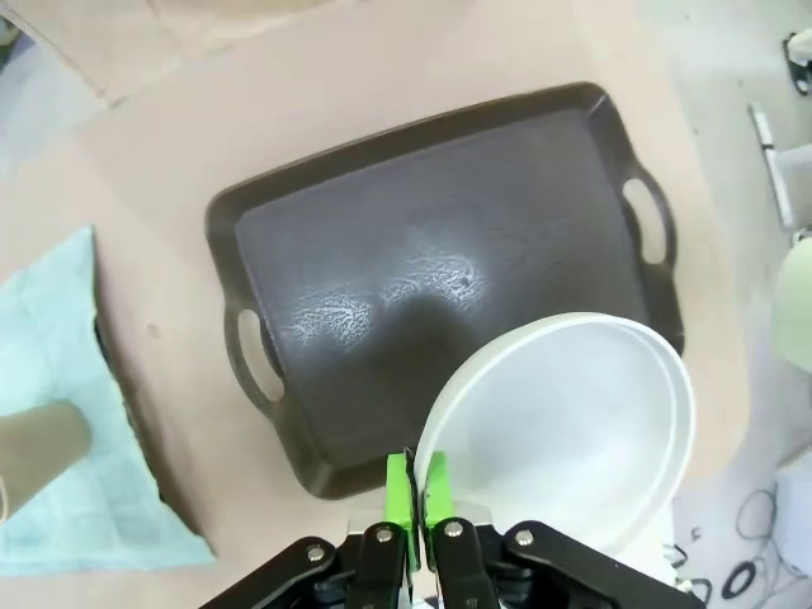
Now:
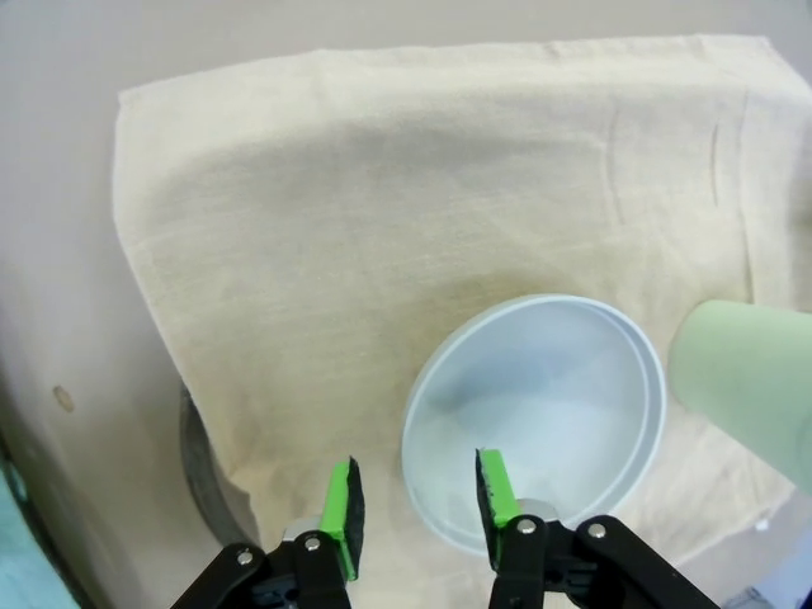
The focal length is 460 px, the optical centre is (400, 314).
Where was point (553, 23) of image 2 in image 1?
[374, 80]
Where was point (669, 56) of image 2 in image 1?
[460, 75]
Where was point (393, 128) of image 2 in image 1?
[289, 156]
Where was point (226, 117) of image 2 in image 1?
[210, 162]
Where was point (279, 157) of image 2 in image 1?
[237, 178]
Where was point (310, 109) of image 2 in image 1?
[249, 153]
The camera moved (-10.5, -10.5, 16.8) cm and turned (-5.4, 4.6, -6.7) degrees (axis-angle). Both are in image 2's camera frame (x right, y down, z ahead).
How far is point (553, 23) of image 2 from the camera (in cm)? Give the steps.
In image 1: (374, 80)
Lens distortion: too large to triangulate
Depth by eye ≈ 19.2 cm
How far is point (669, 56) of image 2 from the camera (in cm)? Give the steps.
In image 1: (460, 75)
Lens distortion: too large to triangulate
Depth by eye ≈ 20.9 cm
